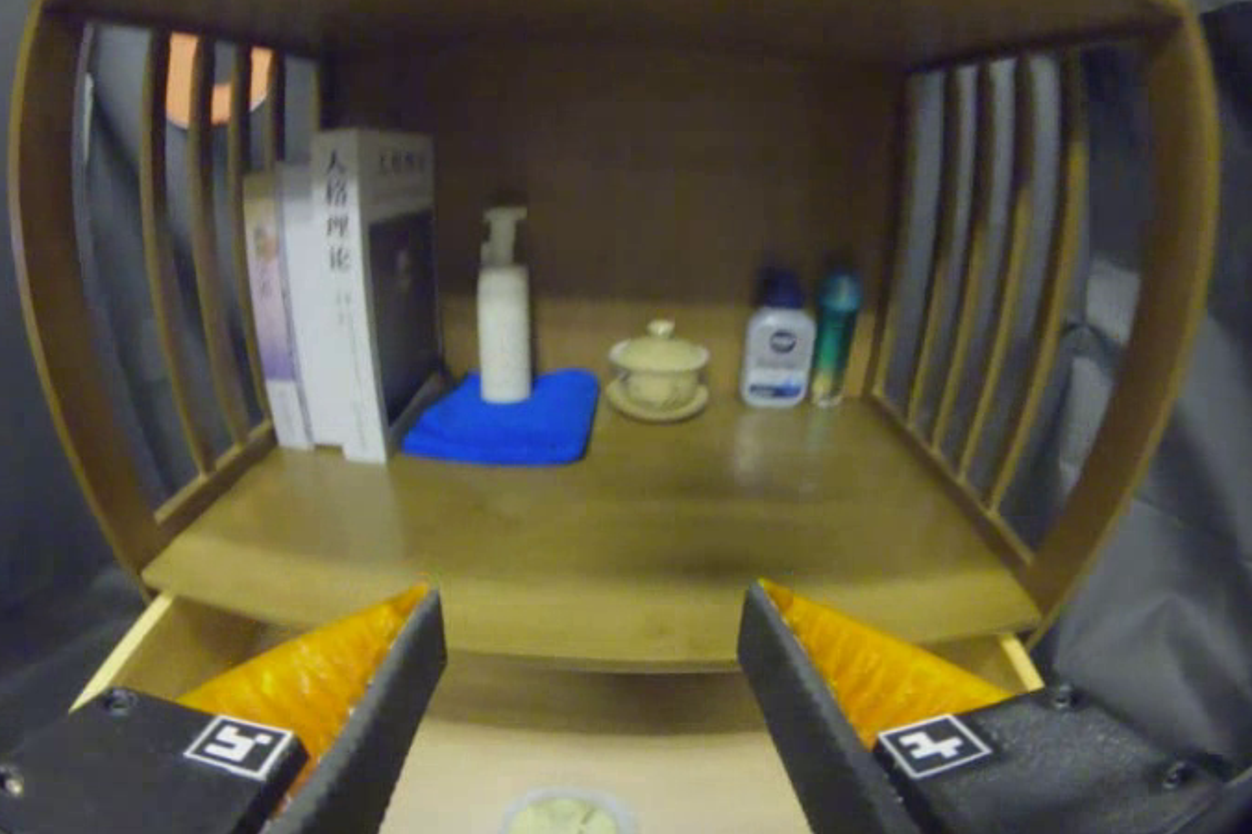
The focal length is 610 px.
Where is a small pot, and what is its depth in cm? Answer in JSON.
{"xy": [655, 359], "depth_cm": 49.3}
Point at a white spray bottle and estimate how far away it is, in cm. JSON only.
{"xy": [507, 378], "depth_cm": 51.9}
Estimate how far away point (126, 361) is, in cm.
96.2
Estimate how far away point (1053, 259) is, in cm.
27.1
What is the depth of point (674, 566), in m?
0.329
